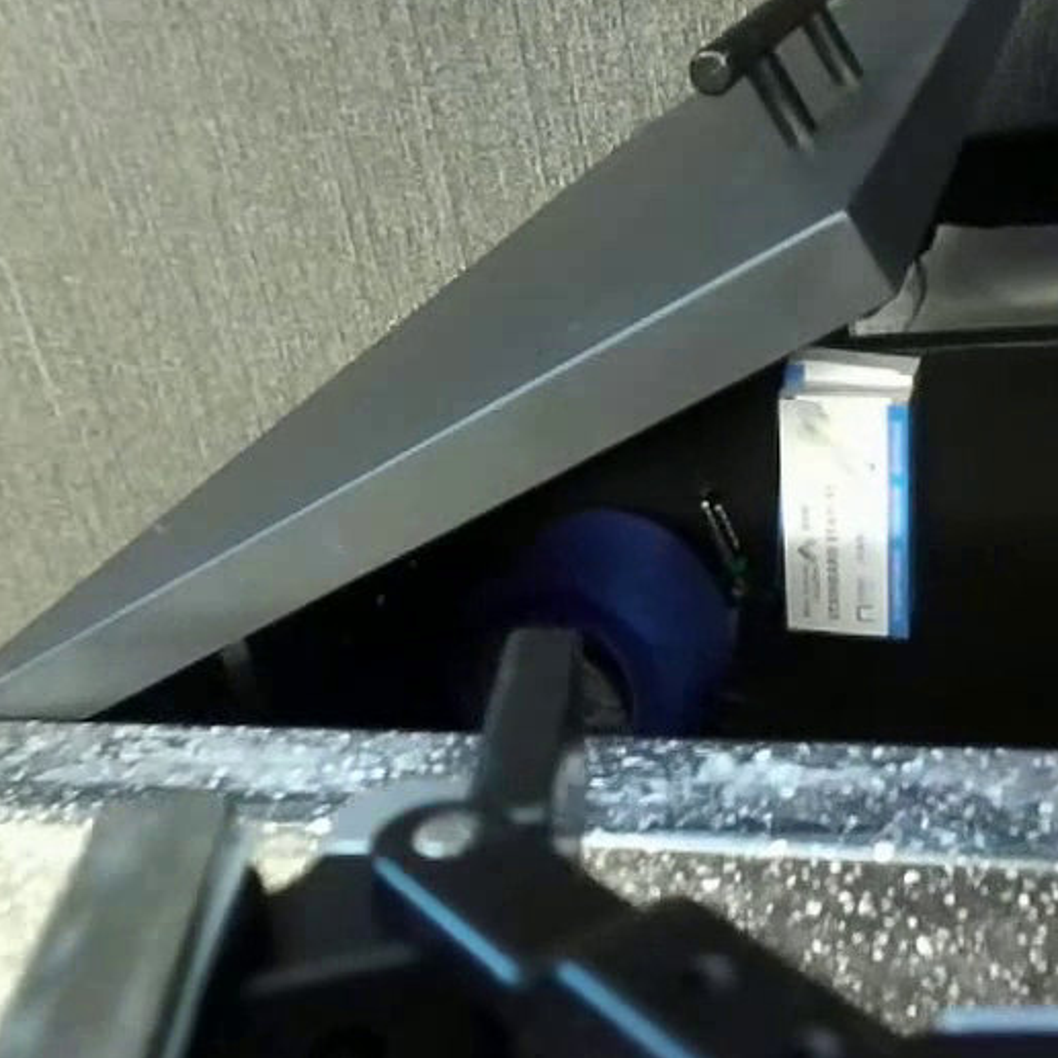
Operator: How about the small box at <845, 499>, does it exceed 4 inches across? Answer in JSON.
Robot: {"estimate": false}
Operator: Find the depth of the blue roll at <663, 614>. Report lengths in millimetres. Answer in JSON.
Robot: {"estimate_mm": 663}
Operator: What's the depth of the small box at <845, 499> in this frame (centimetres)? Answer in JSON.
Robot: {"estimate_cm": 64.4}
